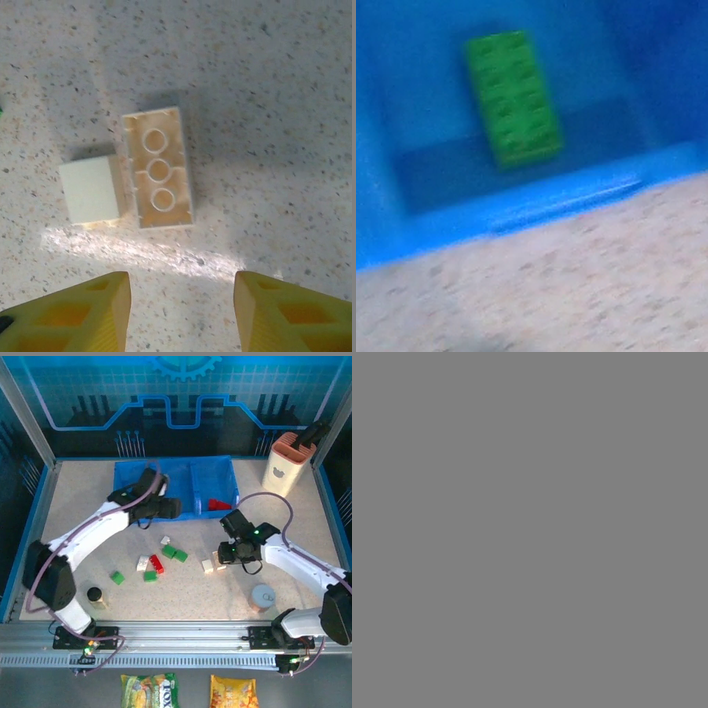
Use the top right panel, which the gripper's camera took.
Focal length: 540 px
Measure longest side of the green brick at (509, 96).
The span of the green brick at (509, 96) along its longest direction is 6.6 centimetres.

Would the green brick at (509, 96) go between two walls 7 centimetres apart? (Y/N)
Y

